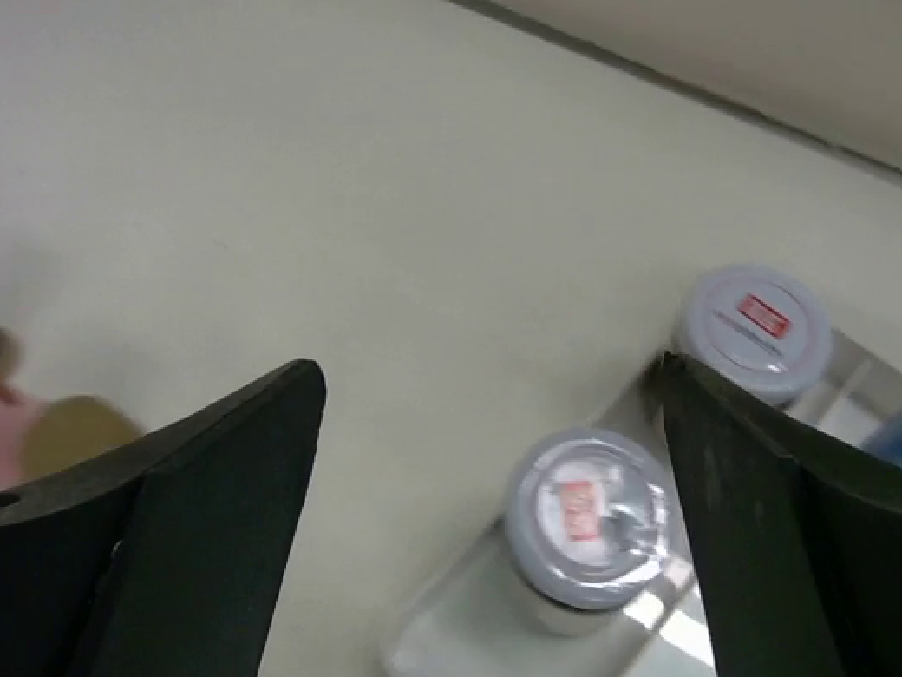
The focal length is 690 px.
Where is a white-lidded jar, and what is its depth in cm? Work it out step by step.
Location: (590, 511)
Opposite edges: (569, 429), (612, 617)
Size in pixels = √((612 - 569)² + (617 - 429)²) = 193 px
Actual size ≈ 6.4 cm
Depth = focal length · actual size / size in pixels = 690 · 6.4 / 193 = 22.9 cm
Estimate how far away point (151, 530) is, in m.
0.080
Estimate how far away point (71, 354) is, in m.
0.369
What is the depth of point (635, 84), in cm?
50.0
